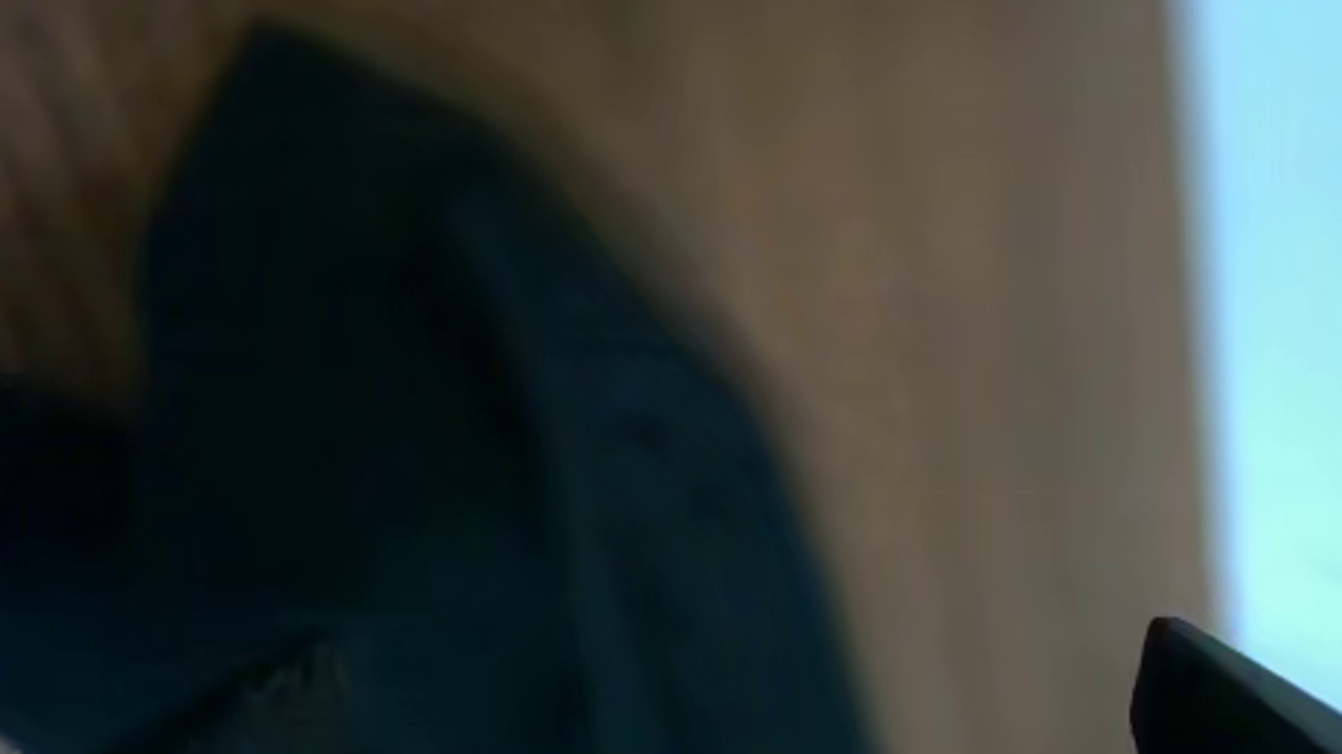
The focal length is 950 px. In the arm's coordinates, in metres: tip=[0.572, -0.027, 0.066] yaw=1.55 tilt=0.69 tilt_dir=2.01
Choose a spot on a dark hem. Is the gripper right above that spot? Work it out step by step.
Dark hem: at (403, 400)
Where the gripper would land: (479, 487)
Offset right in the image ~ -0.011 m
Offset up in the image ~ 0.016 m
Image right, in the arm's axes = (cos(yaw), sin(yaw)) = (cos(1.55), sin(1.55)) = (0.021, 1.000)
Image up, in the arm's axes = (-sin(yaw), cos(yaw)) = (-1.000, 0.021)
Move = offset right * image right + offset up * image up = -0.011 * (0.021, 1.000) + 0.016 * (-1.000, 0.021) = (-0.016, -0.011) m
New position = tip + move = (0.572, -0.027) + (-0.016, -0.011) = (0.556, -0.038) m
Length of the move = sqrt((-0.016)**2 + (-0.011)**2) = 0.019 m
Lined up (within 0.02 m)? 0.019 < 0.02, so yes
